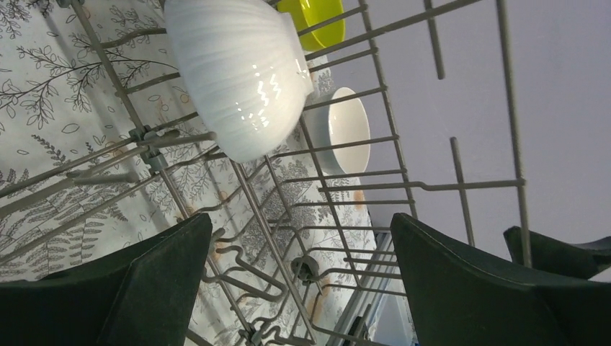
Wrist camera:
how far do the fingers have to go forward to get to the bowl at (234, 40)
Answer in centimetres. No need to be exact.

8 centimetres

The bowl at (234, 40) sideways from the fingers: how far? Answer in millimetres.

left by 36 millimetres

